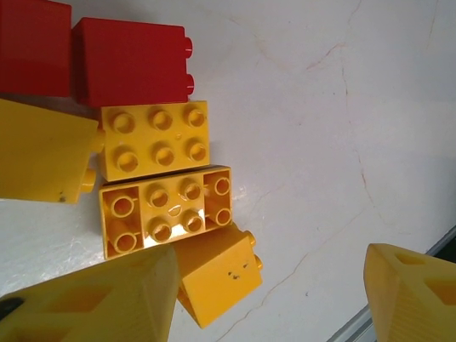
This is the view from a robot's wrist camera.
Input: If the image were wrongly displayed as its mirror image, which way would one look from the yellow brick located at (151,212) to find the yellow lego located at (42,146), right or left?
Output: Right.
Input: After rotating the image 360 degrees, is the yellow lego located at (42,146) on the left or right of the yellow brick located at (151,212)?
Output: Left.
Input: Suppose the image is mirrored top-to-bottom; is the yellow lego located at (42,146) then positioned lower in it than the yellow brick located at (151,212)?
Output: Yes.
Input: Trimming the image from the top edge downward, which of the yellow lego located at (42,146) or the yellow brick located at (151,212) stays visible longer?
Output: The yellow brick.
